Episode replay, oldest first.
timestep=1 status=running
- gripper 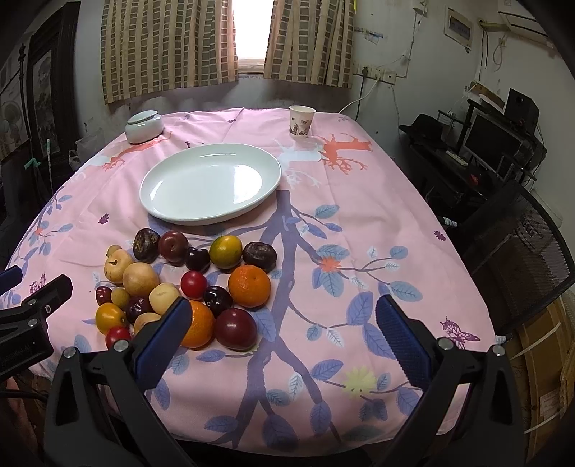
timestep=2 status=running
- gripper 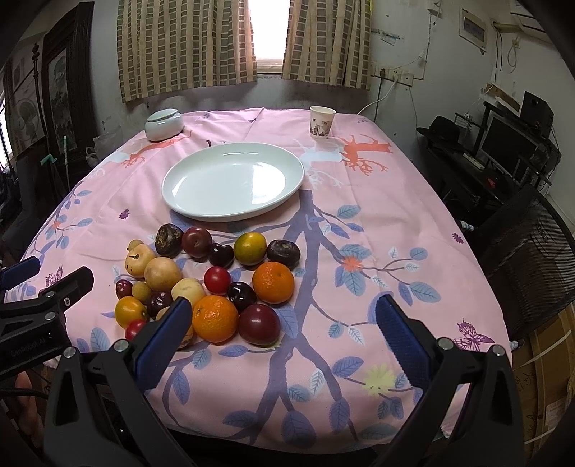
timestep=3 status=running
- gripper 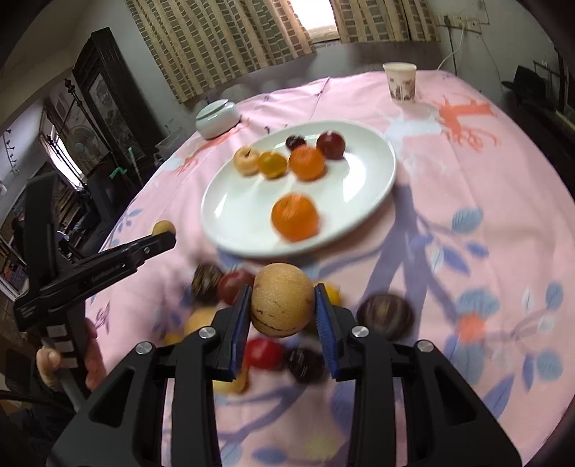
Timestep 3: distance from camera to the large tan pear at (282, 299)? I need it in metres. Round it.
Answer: roughly 0.10 metres
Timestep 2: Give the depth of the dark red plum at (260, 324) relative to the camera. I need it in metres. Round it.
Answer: roughly 0.18 metres
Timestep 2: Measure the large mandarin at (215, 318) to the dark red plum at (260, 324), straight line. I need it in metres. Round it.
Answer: roughly 0.04 metres
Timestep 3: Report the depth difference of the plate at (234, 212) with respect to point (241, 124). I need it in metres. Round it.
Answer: roughly -0.28 metres
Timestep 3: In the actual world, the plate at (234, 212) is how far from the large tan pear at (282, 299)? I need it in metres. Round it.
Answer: roughly 0.21 metres
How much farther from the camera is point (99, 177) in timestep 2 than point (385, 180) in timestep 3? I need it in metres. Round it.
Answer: 0.22 metres
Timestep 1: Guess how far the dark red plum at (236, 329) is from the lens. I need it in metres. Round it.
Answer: roughly 0.18 metres
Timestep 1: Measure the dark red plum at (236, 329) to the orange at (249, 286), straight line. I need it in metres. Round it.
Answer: roughly 0.05 metres
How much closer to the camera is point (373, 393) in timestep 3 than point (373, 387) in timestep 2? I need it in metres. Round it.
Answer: 0.11 metres
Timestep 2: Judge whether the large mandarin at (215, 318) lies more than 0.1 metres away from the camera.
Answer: yes
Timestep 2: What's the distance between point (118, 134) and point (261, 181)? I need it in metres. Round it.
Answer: roughly 1.16 metres
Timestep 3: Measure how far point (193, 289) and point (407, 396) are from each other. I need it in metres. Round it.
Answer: roughly 0.21 metres
